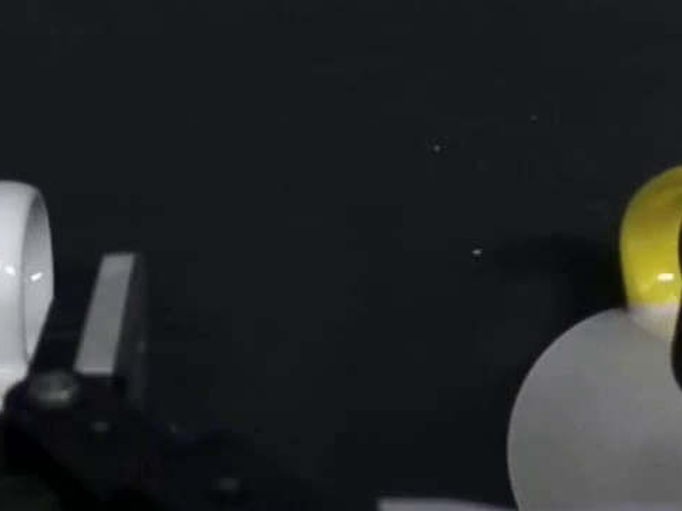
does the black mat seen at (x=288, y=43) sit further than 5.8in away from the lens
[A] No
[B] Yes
B
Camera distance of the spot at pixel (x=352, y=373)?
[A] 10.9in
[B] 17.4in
A
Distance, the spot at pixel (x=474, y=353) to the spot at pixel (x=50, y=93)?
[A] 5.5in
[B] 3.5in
A
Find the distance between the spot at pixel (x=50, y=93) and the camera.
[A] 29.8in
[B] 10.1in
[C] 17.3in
B
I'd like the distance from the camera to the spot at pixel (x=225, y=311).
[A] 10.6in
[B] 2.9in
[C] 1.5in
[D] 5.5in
A
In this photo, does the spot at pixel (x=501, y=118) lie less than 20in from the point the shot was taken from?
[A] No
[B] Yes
B
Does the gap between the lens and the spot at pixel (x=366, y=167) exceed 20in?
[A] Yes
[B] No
B
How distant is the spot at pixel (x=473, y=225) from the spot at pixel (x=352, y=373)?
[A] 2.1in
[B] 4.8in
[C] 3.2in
A
